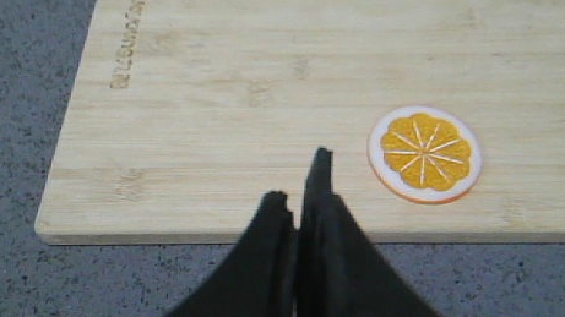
depth to the orange slice ... 31 centimeters
width (the orange slice) ... 6 centimeters
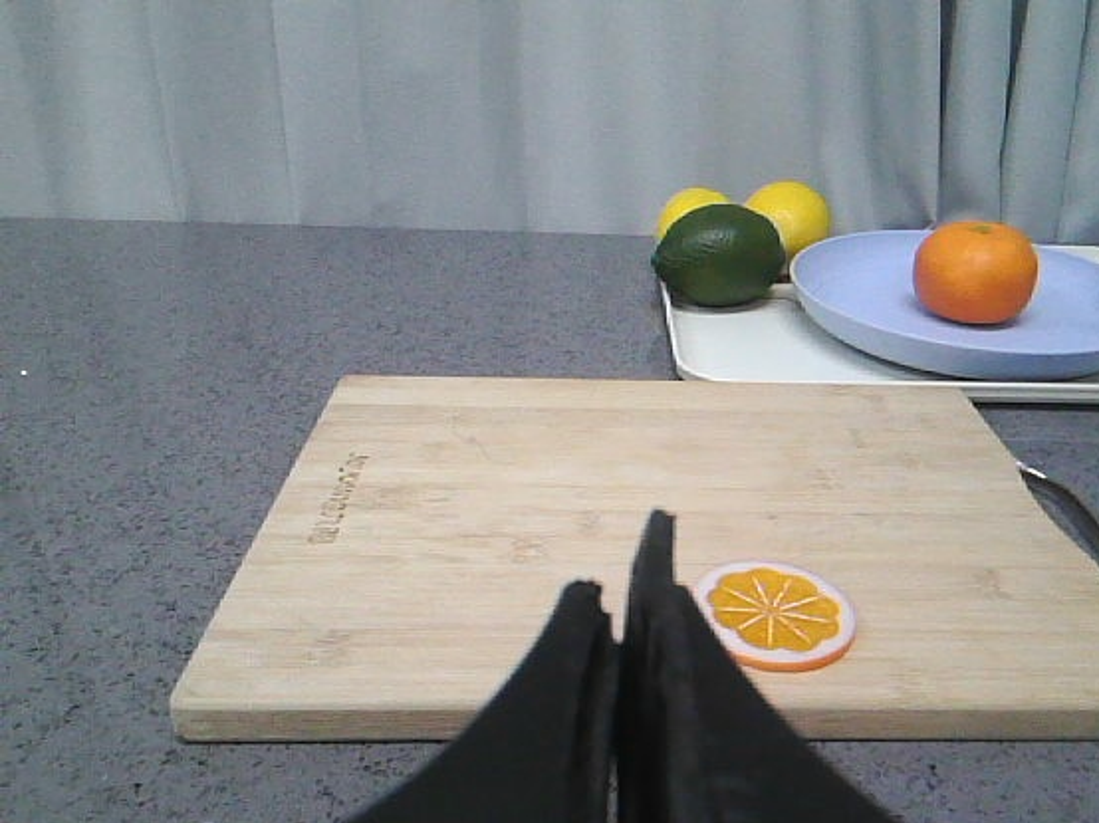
depth to the white tray ... 62 centimeters
width (the round orange at (976, 268)) ... 7 centimeters
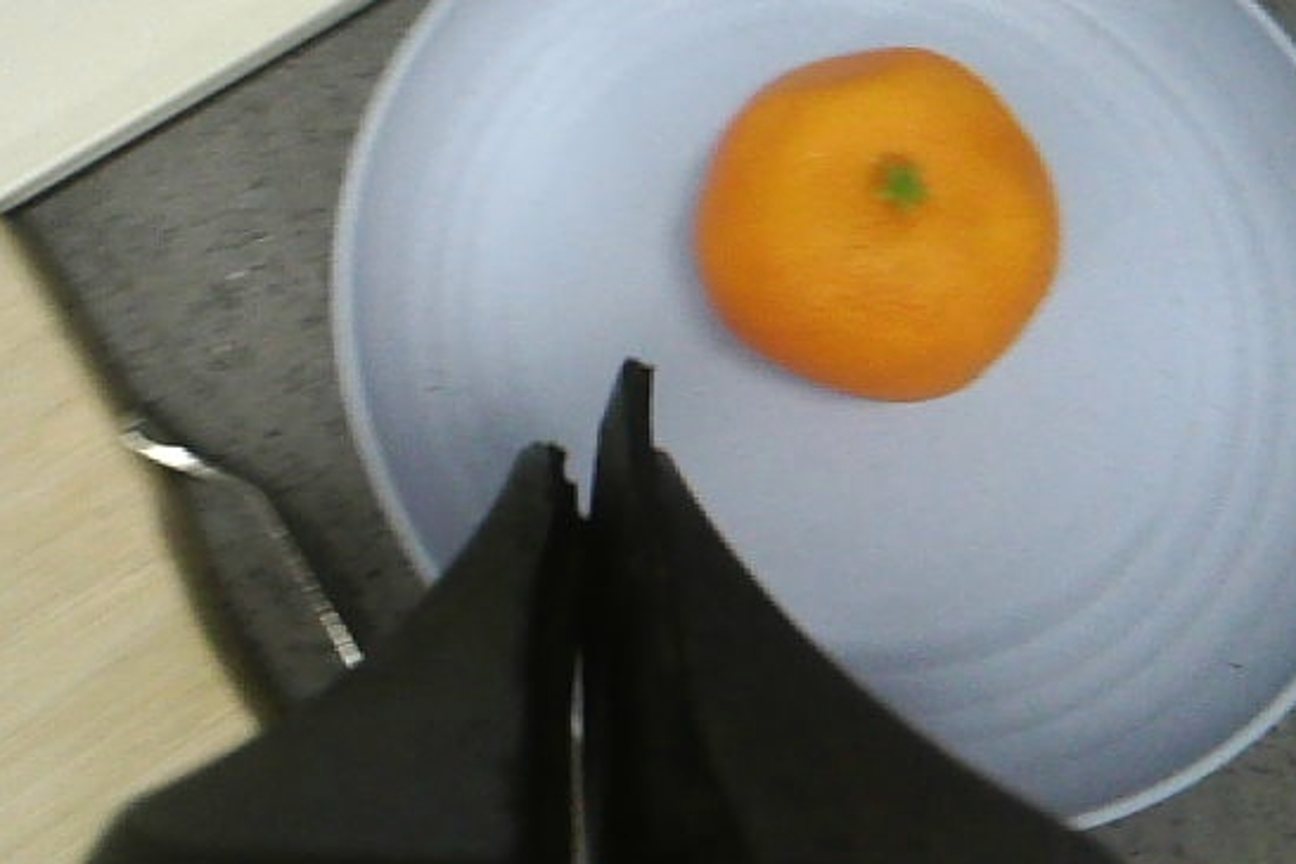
depth to the round orange ... 22 centimeters
